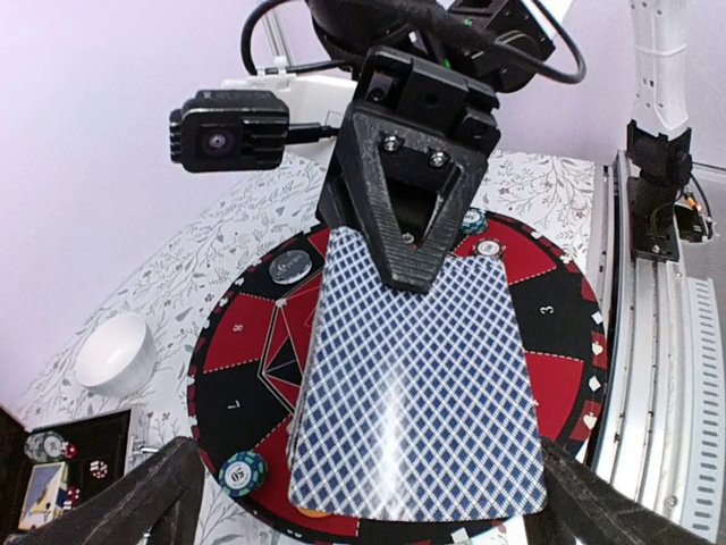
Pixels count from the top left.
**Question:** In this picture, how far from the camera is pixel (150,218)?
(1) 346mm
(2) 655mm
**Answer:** (2) 655mm

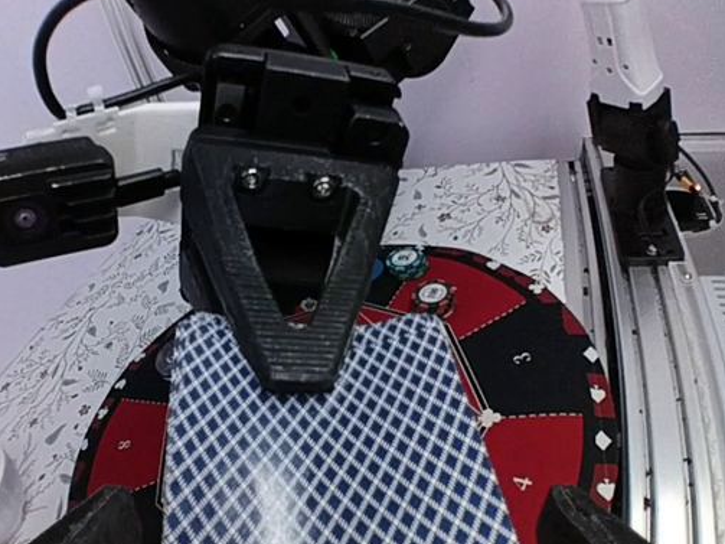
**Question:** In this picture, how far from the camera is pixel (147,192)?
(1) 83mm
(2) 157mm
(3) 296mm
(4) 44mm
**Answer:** (2) 157mm

